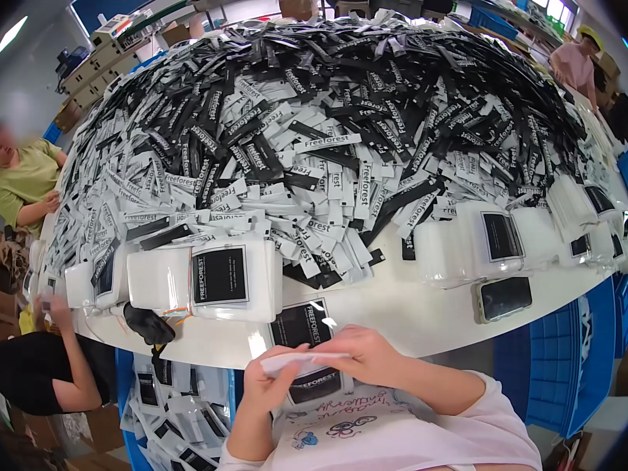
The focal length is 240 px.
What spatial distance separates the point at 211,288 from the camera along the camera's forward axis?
1.078ft

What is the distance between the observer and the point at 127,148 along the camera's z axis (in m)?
0.41

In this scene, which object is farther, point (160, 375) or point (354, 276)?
point (160, 375)

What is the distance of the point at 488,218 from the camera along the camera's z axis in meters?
0.33

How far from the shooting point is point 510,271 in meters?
0.32

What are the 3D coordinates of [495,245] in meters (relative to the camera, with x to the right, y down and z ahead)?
(0.295, 0.017, 0.311)

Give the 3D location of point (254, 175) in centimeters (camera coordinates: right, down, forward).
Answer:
(-10.3, -10.4, 39.8)

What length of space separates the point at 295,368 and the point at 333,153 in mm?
349

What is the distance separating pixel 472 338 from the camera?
0.34 metres

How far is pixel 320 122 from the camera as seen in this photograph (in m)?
0.44

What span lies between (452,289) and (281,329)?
31.5cm

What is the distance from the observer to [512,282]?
356mm

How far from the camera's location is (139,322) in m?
0.35

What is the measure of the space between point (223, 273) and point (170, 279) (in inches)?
4.05

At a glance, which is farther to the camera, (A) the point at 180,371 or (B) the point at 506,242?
(A) the point at 180,371

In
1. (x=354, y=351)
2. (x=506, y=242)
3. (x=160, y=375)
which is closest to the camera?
(x=354, y=351)

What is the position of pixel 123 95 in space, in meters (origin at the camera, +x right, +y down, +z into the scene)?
(-0.633, -0.471, 0.510)

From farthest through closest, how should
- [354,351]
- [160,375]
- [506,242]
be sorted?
[160,375], [506,242], [354,351]

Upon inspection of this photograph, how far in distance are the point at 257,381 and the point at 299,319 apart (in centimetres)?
19.7

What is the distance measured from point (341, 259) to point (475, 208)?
24.6 centimetres

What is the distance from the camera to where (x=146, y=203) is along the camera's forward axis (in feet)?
1.33

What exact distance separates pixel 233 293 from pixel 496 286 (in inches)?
18.50
